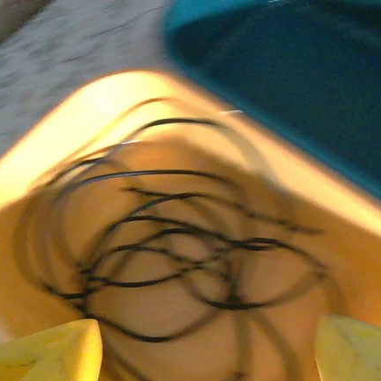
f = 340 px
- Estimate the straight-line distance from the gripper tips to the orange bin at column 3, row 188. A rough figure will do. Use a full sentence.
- The distance from the fingertips to the orange bin at column 3, row 188 is 18cm.
